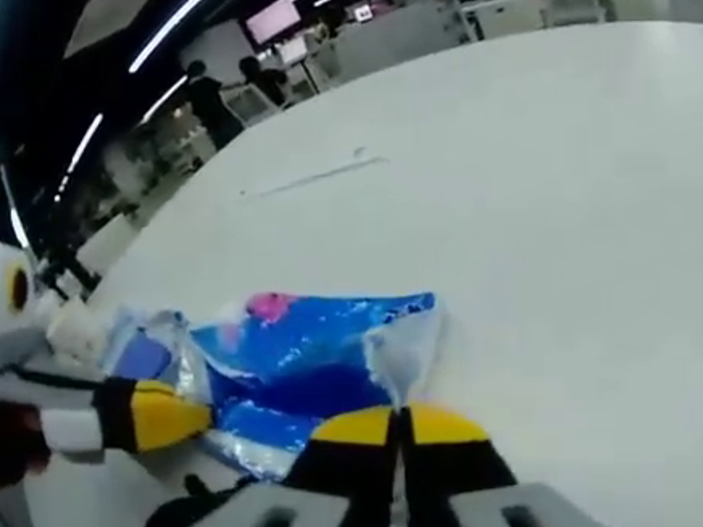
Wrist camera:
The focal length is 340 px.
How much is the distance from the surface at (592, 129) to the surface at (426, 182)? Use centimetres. roughly 15 centimetres
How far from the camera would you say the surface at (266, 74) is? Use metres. roughly 2.72 metres
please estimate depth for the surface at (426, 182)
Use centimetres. roughly 26 centimetres
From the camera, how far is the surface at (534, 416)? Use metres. roughly 0.10 metres
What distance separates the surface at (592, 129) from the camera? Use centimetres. roughly 21 centimetres
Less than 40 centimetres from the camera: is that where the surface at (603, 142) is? yes
